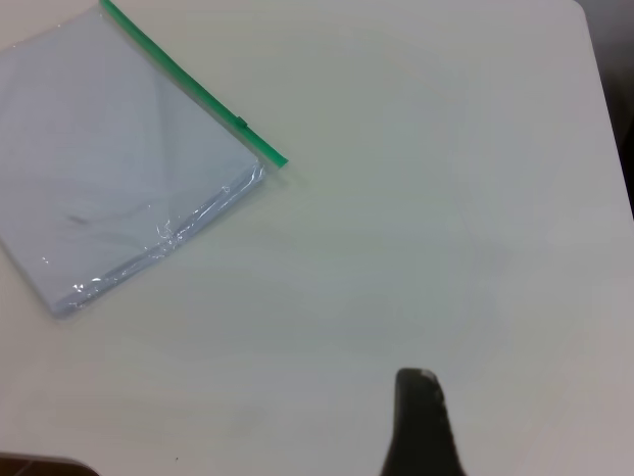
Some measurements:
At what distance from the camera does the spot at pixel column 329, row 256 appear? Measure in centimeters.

approximately 50.6 cm

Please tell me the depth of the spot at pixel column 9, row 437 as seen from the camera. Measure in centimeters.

approximately 42.5 cm

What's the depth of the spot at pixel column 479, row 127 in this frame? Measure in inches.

approximately 22.9 in

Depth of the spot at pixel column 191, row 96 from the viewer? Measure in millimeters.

approximately 597 mm

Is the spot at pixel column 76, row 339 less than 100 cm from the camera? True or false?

true

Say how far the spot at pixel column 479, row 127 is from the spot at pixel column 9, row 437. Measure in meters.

approximately 0.461 m

